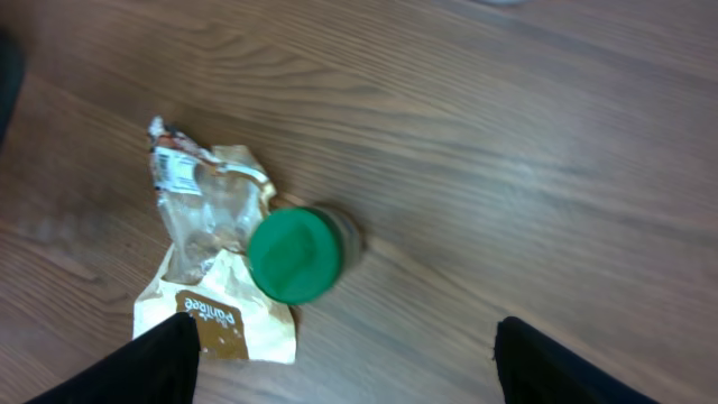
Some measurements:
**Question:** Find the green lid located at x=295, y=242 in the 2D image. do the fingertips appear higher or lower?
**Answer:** The fingertips are lower in the 2D image.

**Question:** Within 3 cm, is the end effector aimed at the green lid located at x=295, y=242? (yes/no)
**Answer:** no

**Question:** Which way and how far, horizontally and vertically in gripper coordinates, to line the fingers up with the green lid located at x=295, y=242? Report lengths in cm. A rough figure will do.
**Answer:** Move the gripper 4 cm to the left and 6 cm down.

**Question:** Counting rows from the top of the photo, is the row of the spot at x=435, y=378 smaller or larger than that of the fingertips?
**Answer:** The row number is larger for the spot at x=435, y=378.

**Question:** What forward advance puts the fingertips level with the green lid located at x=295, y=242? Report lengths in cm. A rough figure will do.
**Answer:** I'd say 14 cm.

